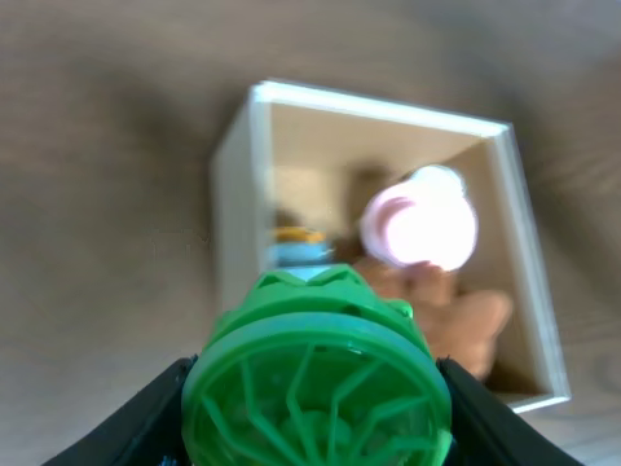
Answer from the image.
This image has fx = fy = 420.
- Range to the surface at column 264, row 143 in millimetres? Roughly is fine.
= 219
- Range to the surface at column 5, row 97 in millimetres? Roughly is fine.
= 263
- Range to the surface at column 613, row 233 in millimetres? Roughly is fine.
= 504
- Range to the surface at column 580, row 141 in millimetres? Roughly is fine.
= 525
